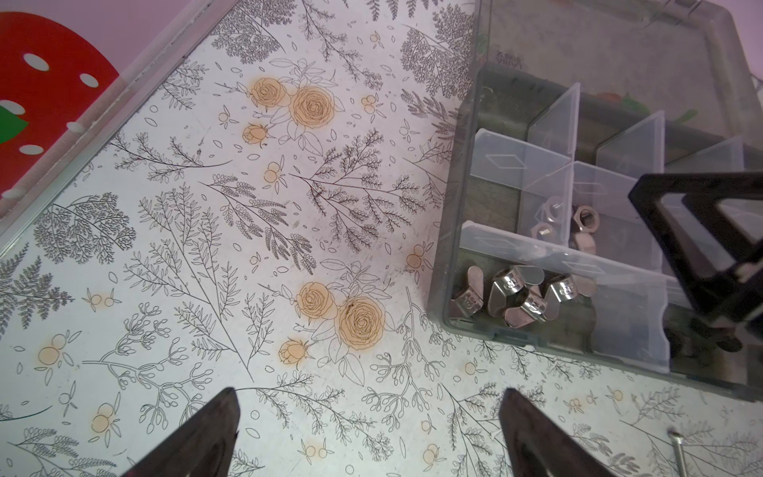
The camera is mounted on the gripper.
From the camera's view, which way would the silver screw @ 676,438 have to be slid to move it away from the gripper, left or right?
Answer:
Right
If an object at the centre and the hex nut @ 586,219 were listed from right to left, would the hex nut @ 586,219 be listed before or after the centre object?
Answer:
Before
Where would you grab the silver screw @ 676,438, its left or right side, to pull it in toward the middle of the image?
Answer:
Left
